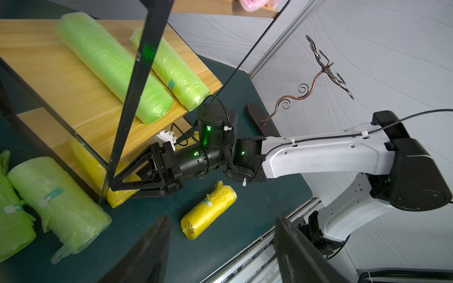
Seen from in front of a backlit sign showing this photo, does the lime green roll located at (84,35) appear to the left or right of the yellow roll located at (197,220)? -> left
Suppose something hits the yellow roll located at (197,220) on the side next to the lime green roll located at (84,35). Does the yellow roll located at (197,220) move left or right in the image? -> right
